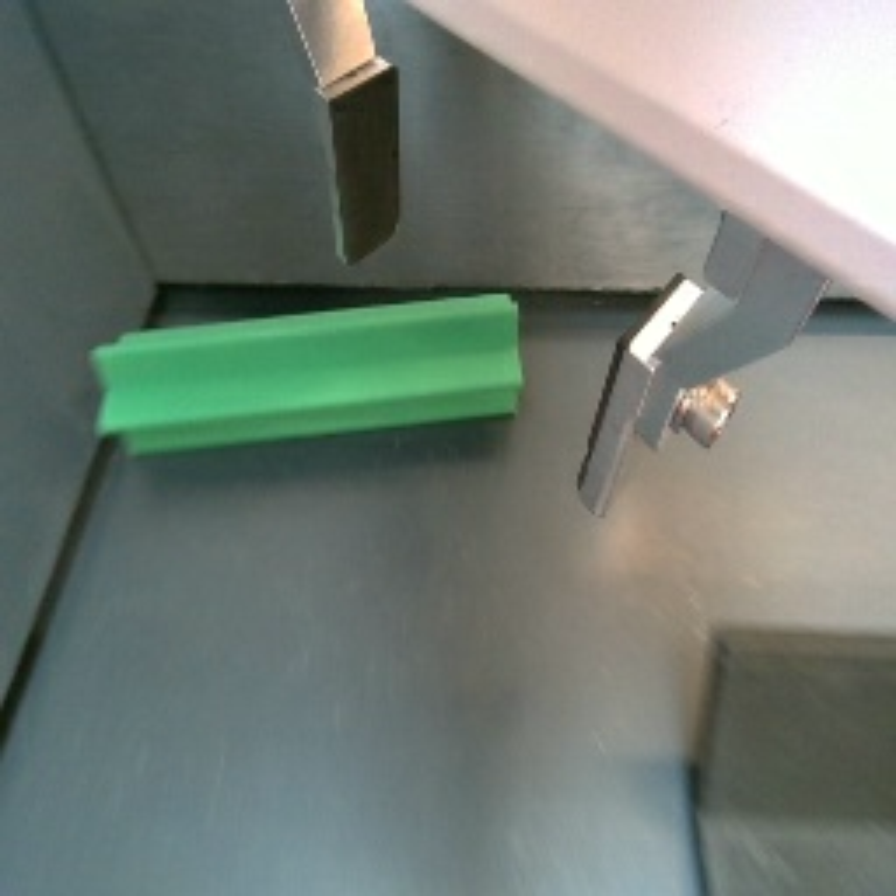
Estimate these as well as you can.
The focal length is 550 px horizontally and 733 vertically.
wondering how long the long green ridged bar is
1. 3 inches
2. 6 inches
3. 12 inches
2.
